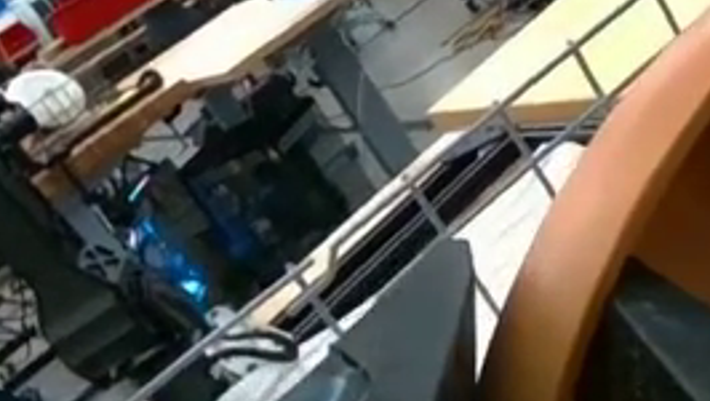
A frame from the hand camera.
Check whether the spot at pixel (196, 164) lies at a greater depth than the spot at pixel (41, 268). (Y/N) Answer: Y
Estimate the distance that separates the spot at pixel (172, 239) and the spot at pixel (377, 116). Answer: ~84.1 cm
How far does the camera sit from the spot at pixel (551, 22)? Answer: ~115.9 cm
Kindly provide the distance between the spot at pixel (196, 164) and the spot at pixel (551, 22). Answer: ~191.8 cm
Answer this for the image: the spot at pixel (553, 391) closer to the camera than the spot at pixel (377, 116)? (Y/N) Answer: Y
